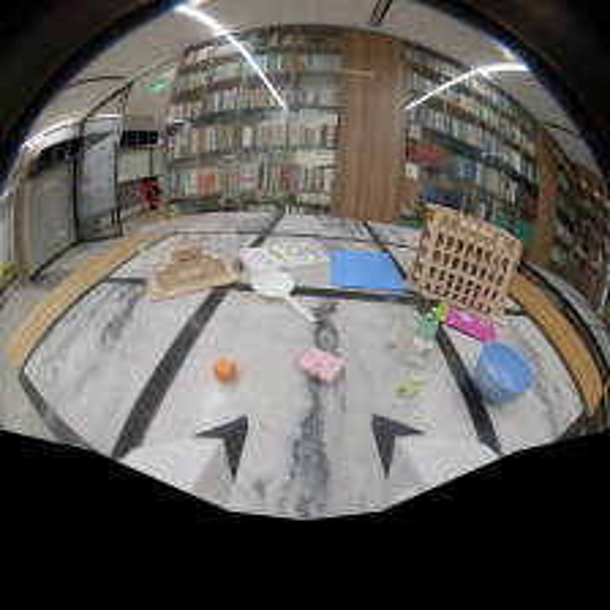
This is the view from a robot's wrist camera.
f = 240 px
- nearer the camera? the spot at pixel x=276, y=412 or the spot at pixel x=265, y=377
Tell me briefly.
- Looks like the spot at pixel x=276, y=412.
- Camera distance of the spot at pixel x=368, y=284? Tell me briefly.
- The depth is 691 mm.
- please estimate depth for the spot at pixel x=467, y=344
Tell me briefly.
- Close to 479 mm.
